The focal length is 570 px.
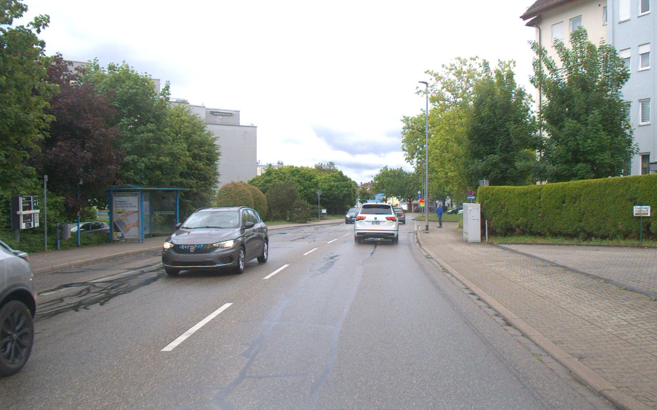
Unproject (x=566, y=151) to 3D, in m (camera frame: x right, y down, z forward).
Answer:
(10.94, -2.36, 25.88)

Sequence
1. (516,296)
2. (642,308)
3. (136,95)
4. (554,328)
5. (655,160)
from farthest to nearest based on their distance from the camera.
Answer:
(655,160)
(136,95)
(516,296)
(642,308)
(554,328)

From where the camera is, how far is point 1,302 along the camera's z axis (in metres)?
5.00

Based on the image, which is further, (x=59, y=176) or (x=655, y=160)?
(x=655, y=160)

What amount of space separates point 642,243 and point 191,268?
13345 mm

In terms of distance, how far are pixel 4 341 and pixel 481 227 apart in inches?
794

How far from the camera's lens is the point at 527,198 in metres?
21.1

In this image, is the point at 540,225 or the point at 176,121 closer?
the point at 540,225

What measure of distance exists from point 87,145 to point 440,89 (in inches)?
1969

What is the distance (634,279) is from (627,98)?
80.7 feet

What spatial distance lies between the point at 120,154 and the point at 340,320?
20954 millimetres

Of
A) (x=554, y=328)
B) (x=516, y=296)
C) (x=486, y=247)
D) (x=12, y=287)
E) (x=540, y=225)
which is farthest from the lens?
(x=540, y=225)

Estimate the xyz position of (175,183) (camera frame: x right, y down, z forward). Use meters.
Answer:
(-8.68, -1.15, 32.15)

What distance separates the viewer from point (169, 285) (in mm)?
11338

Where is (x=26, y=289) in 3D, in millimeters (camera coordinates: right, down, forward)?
(-2869, 762, 5407)

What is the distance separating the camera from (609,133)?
26133mm

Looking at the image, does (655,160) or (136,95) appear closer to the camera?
(136,95)

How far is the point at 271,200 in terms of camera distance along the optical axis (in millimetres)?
50418

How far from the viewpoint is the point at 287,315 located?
26.1 ft

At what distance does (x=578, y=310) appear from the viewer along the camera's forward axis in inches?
318

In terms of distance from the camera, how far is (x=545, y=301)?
8.94 metres

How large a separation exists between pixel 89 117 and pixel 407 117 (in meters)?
53.3

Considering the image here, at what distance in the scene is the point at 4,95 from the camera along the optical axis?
13766 mm
